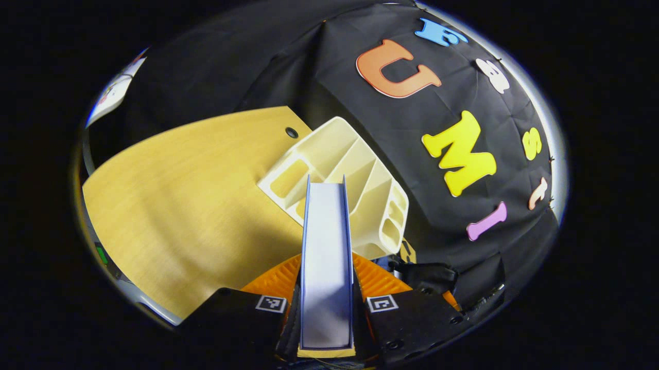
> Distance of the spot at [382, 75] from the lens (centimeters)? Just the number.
44.1
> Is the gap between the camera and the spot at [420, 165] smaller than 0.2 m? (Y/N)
N.
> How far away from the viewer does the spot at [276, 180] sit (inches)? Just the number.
13.8
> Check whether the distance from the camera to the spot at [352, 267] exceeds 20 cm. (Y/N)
N.
